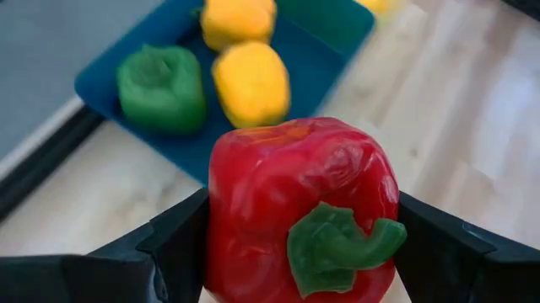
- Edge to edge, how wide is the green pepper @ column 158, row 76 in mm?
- ~67mm
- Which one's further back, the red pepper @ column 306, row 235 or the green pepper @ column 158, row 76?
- The green pepper
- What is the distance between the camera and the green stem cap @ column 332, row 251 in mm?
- ~79mm
